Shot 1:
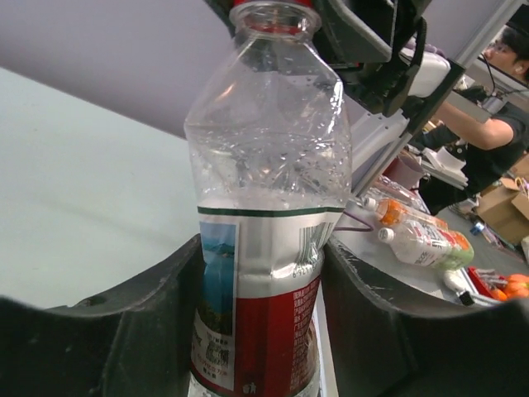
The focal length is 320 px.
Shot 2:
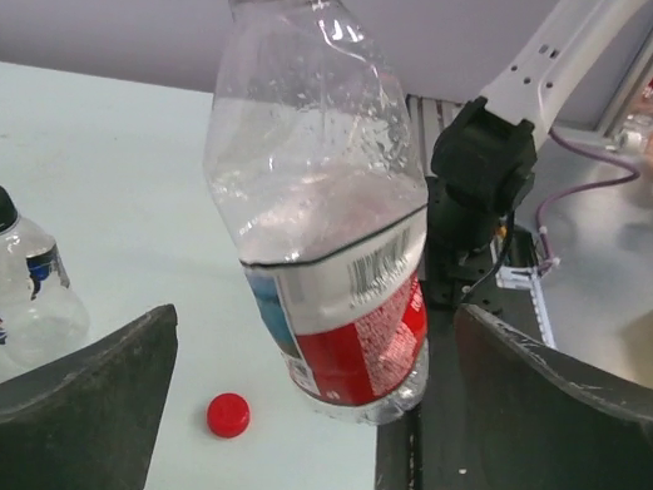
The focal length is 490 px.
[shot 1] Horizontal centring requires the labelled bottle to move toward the left.
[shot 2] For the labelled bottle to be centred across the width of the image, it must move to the right.
